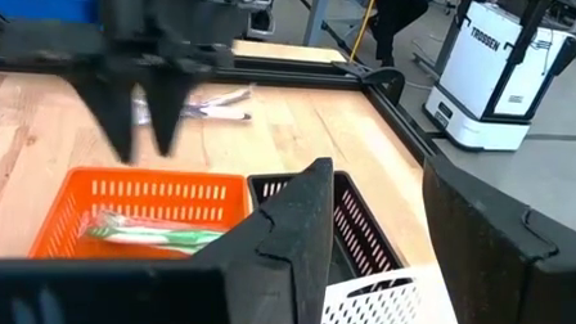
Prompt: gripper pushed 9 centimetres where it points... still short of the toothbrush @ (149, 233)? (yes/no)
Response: Yes

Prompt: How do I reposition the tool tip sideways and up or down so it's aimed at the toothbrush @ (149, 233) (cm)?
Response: 16.6 centimetres to the left, 16.7 centimetres down

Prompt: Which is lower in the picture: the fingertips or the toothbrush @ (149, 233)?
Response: The toothbrush @ (149, 233)

